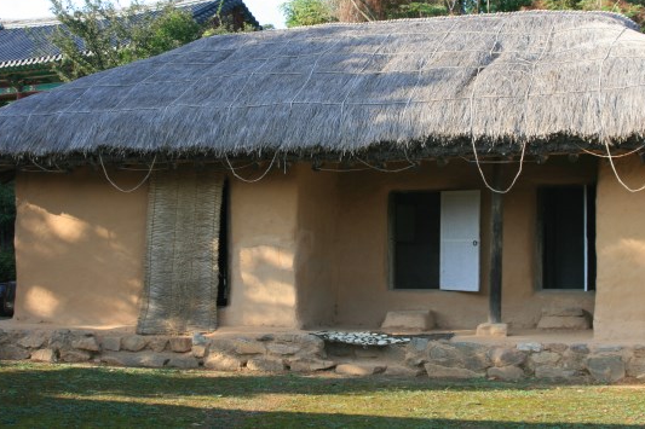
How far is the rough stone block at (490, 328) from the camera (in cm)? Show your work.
Edge pixels: (475, 329), (508, 330)
True span ≈ 35.2 cm
Apparent span = √((508 − 475)² + (330 − 329)²) = 33 px
Focal length ≈ 970 px
Depth = focal length × true span / apparent span = 970 × 35.2 / 33 = 1034.7 cm
